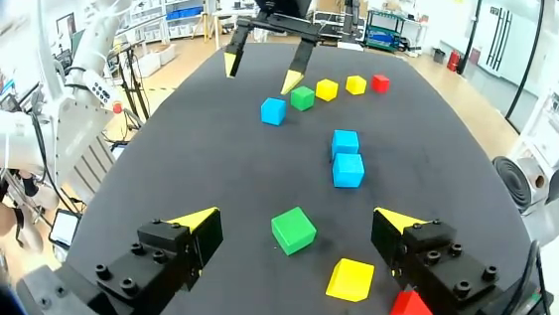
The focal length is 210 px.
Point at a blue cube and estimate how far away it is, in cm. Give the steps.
Location: (348, 164)
Opposite edges: (348, 154), (348, 187)
Size in the image = 187 - 154 = 33 px
Physical size ≈ 3.9 cm
Distance from the camera = focal length · physical size / size in the image = 210 · 3.9 / 33 = 24.8 cm
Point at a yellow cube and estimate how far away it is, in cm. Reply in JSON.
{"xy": [349, 284], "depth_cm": 13.1}
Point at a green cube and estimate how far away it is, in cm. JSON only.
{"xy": [292, 229], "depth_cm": 16.9}
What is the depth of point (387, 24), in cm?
371.4
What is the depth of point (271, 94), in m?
0.404
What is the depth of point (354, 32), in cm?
240.5
